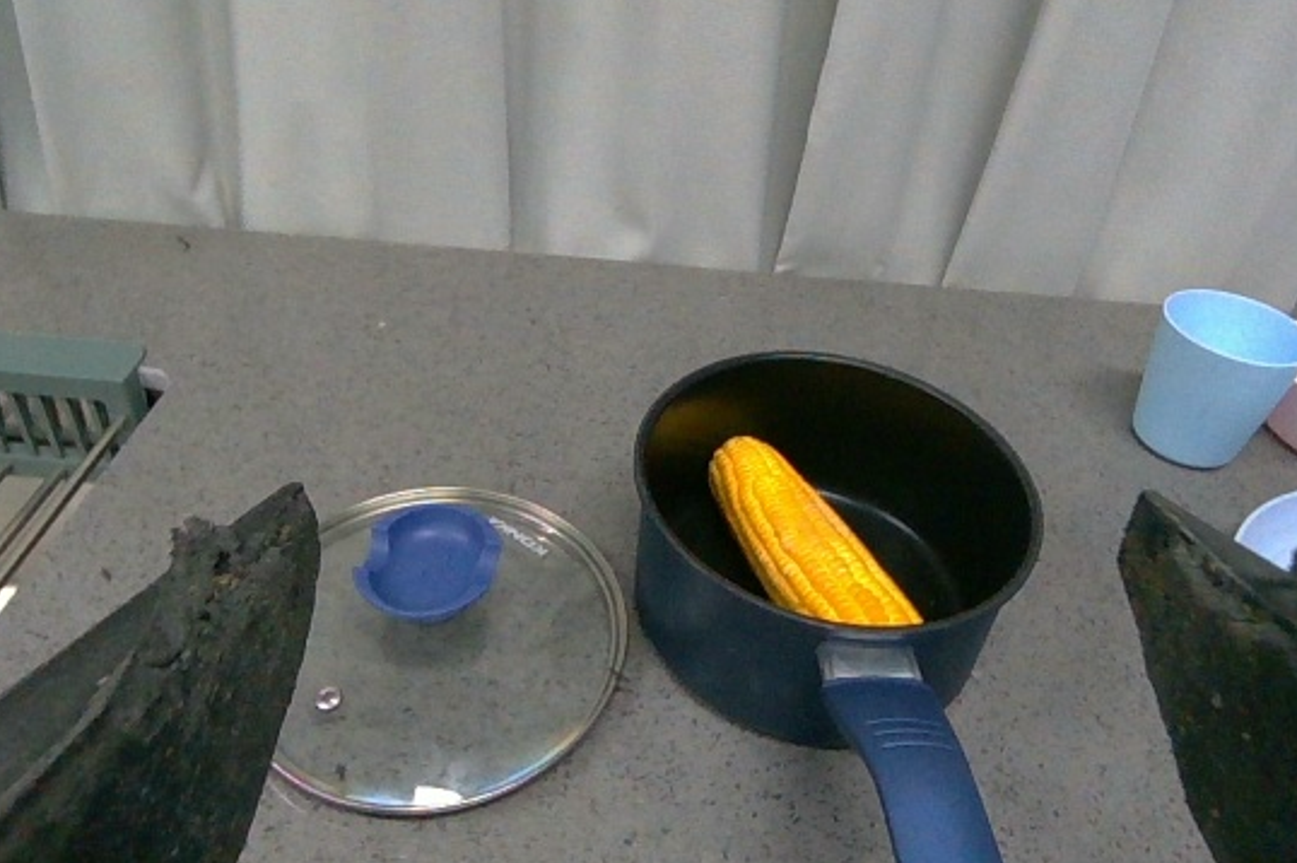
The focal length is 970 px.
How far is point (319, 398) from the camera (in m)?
0.565
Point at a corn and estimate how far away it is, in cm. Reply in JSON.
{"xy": [820, 572], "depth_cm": 38.6}
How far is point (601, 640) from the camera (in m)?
0.427
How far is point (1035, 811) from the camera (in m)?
0.373
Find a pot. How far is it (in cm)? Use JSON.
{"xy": [917, 473], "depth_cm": 47.5}
